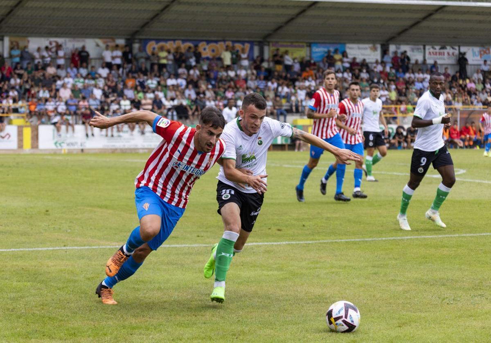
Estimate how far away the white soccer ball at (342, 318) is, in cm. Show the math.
Edge pixels: (325, 316), (360, 316)
True size: about 26.6 cm
Size in the image = 360 - 325 = 35 px
Focal length: about 730 px
Depth = focal length * true size / size in the image = 730 * 26.6 / 35 = 554.8 cm
